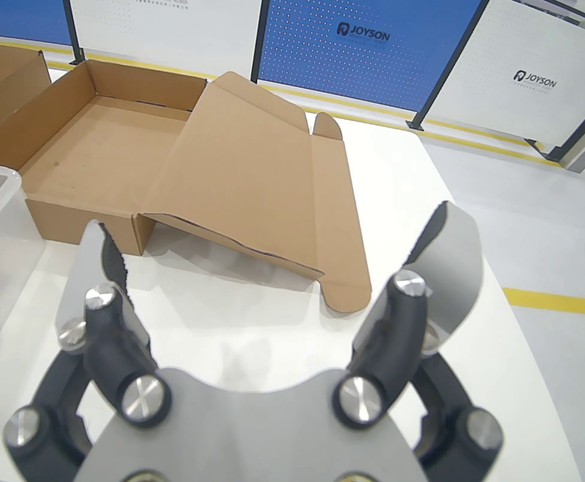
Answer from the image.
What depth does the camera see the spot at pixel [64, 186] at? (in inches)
About 12.6 in.
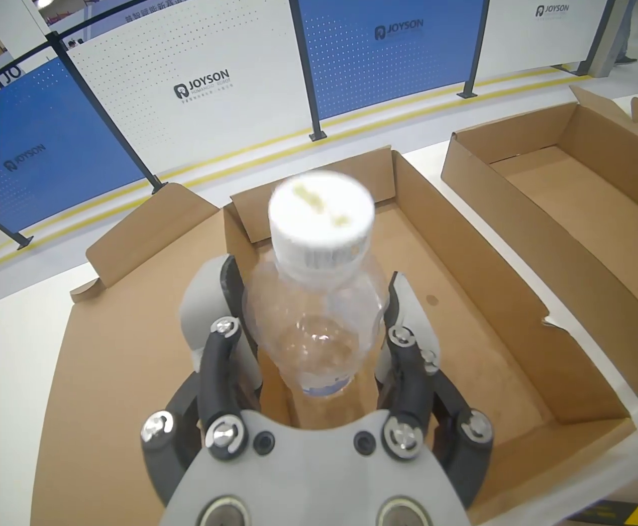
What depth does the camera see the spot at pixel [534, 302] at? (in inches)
About 6.7 in.
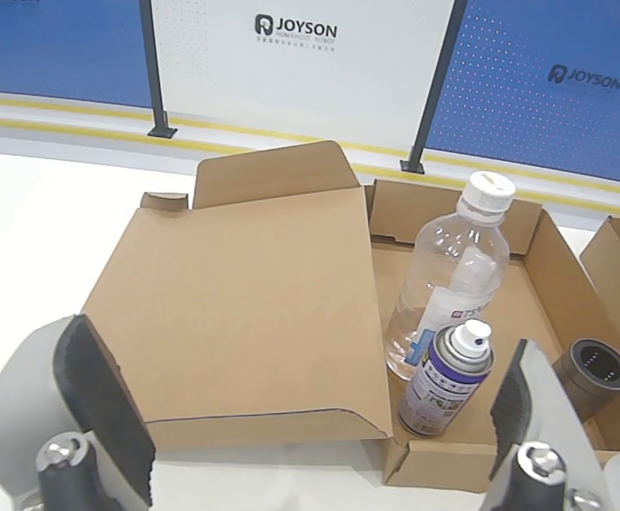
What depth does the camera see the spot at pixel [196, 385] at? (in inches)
About 11.7 in.
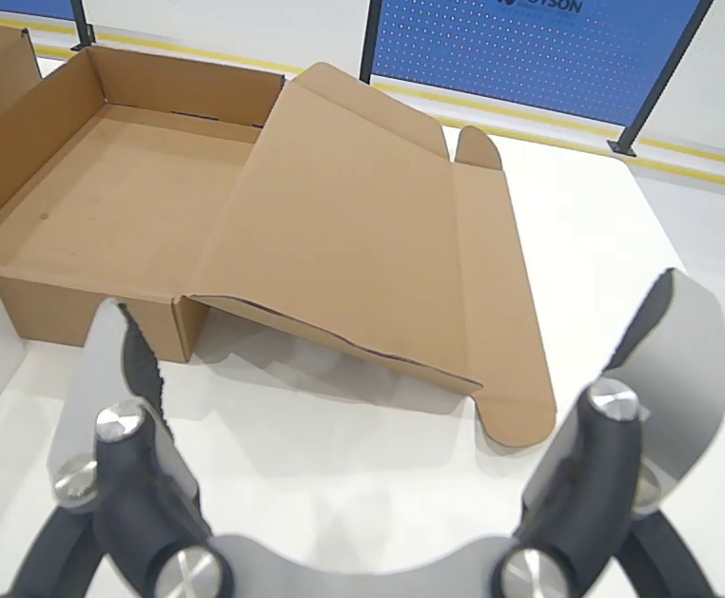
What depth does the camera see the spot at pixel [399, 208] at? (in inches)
About 15.9 in.
